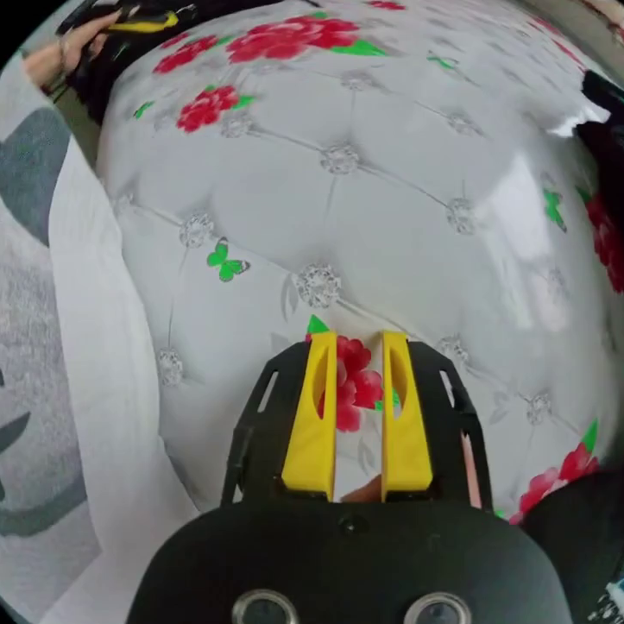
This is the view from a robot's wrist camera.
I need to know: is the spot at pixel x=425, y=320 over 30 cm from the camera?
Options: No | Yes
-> No
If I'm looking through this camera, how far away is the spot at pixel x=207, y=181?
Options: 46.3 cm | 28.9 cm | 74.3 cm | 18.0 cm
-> 18.0 cm
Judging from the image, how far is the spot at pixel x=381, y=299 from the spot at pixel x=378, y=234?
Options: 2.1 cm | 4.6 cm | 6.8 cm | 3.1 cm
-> 4.6 cm
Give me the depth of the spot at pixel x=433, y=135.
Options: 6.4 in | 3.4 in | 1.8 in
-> 6.4 in
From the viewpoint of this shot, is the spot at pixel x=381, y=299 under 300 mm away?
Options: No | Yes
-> Yes
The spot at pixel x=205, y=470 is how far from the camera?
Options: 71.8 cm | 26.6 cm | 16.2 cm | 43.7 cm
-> 16.2 cm
